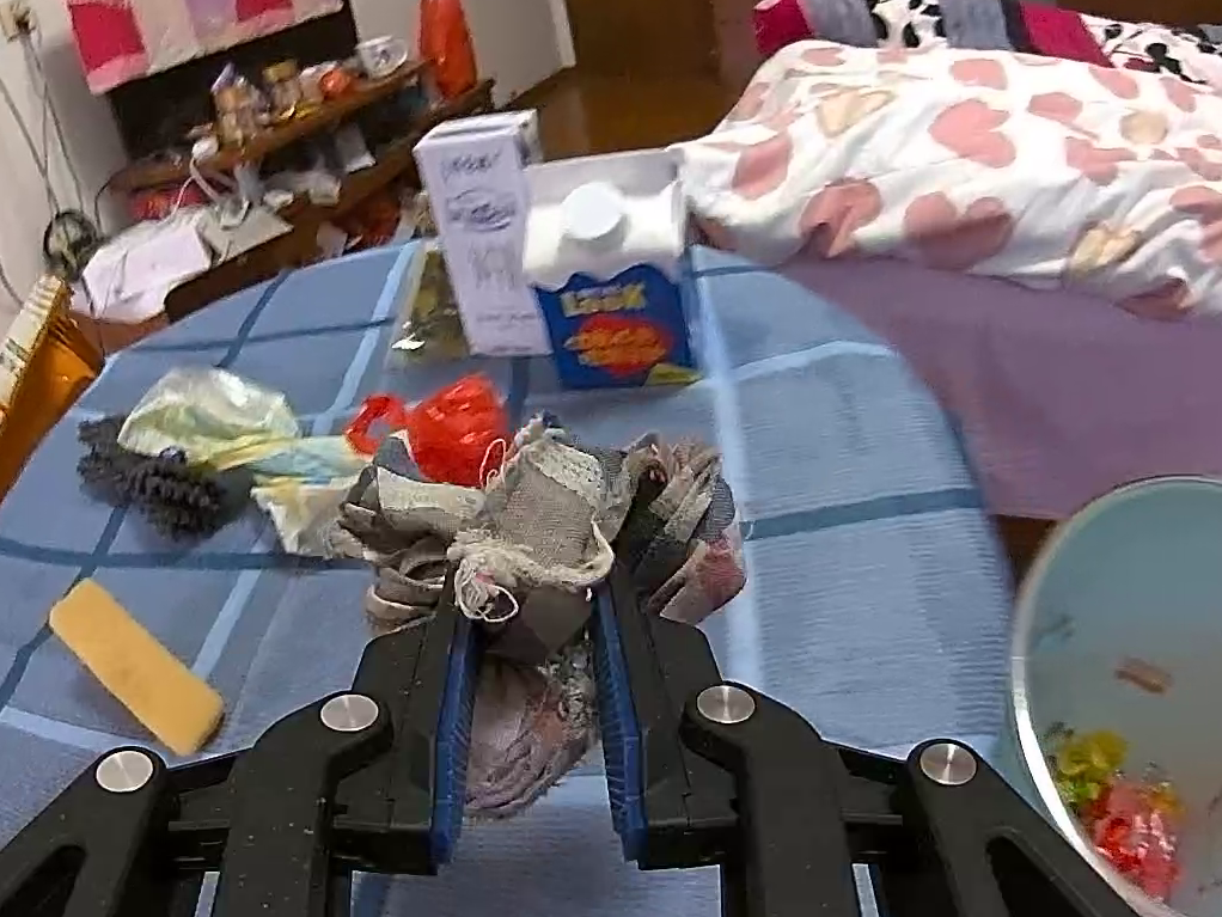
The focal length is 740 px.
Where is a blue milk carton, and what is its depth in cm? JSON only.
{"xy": [615, 309], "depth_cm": 34.4}
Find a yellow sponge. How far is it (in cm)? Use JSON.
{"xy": [136, 667], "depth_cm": 23.8}
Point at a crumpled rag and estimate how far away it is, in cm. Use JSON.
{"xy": [535, 536], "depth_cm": 10.9}
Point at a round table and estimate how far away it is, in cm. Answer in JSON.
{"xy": [774, 440], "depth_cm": 30.6}
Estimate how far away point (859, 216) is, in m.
0.688
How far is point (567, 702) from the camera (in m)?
0.109
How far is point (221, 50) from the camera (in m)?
1.587
